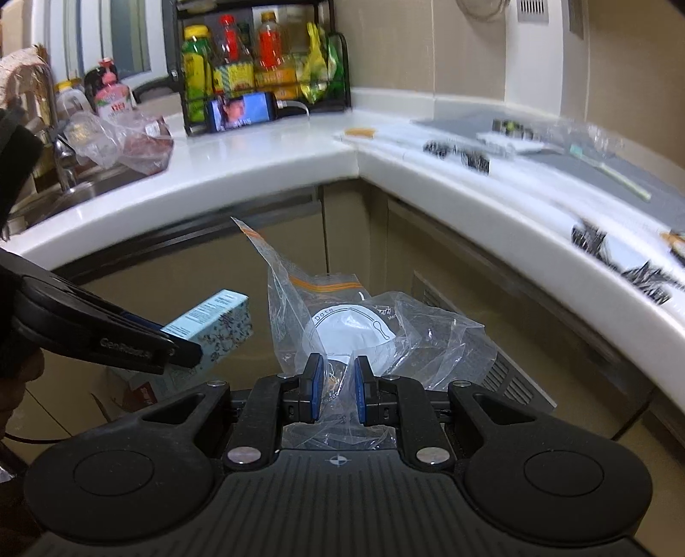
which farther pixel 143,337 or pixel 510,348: pixel 510,348
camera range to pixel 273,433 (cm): 6.4
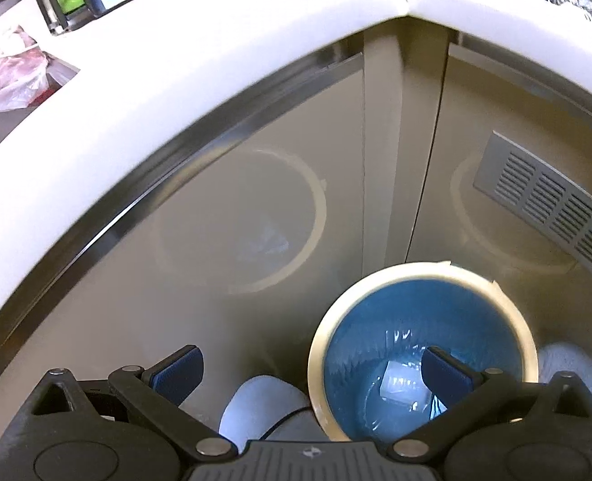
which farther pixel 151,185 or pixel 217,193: pixel 217,193
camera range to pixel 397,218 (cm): 51.8
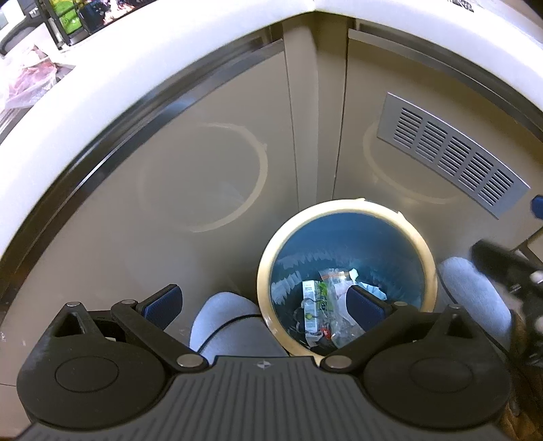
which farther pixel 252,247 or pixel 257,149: pixel 252,247
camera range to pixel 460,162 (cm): 25.5
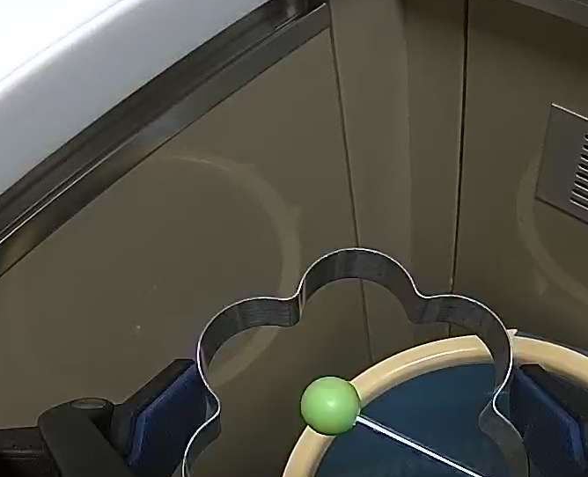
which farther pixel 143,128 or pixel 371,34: pixel 371,34
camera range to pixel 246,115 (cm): 33.9
